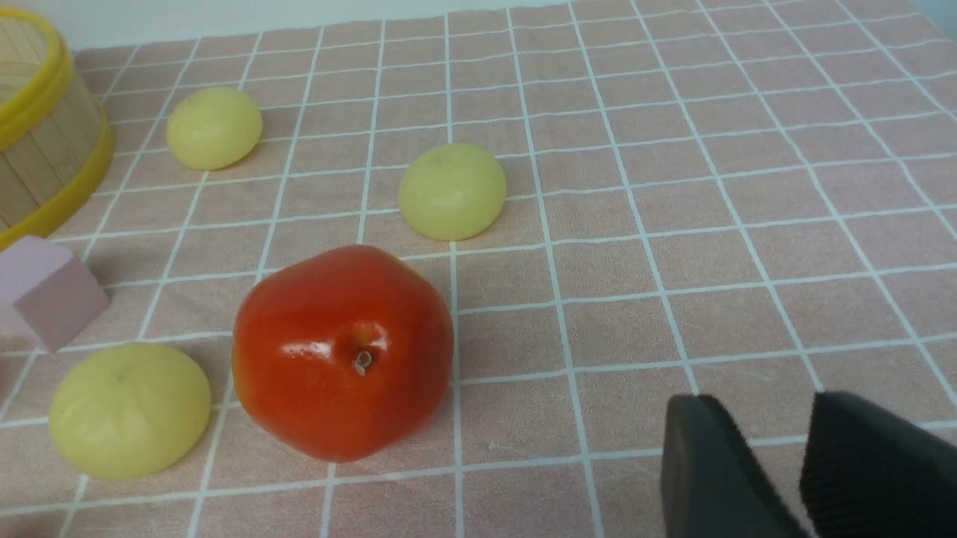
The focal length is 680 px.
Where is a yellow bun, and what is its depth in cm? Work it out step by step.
Location: (451, 191)
Endpoints: (398, 192), (506, 192)
Apparent size = 506 - 398 = 108 px
Physical size ≈ 5.3 cm
Distance = focal length * physical size / apparent size = 680 * 5.3 / 108 = 33.4 cm
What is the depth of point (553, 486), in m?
0.25
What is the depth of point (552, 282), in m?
0.32
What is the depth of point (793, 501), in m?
0.24
